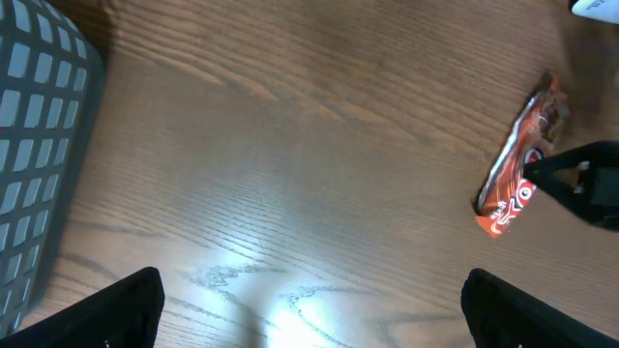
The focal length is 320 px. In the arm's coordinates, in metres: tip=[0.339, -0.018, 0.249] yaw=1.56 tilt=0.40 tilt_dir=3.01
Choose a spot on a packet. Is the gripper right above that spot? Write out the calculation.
Packet: pixel (518, 179)
Spot straight below the gripper: (298, 189)
Error right in the picture ≈ 0.241 m
Error up in the picture ≈ 0.015 m
Picture right, in the arm's axes = (cos(yaw), sin(yaw)) = (cos(1.56), sin(1.56)) = (0.011, 1.000)
Picture up, in the arm's axes = (-sin(yaw), cos(yaw)) = (-1.000, 0.011)
Move = error right × picture right + error up × picture up = 0.241 × (0.011, 1.000) + 0.015 × (-1.000, 0.011) = (-0.012, 0.241) m
Target = tip + move = (0.339, -0.018) + (-0.012, 0.241) = (0.327, 0.223) m
Distance to move = √((-0.012)² + 0.241²) = 0.241 m
Lined up (within 0.02 m)? 0.241 ≥ 0.02, so no
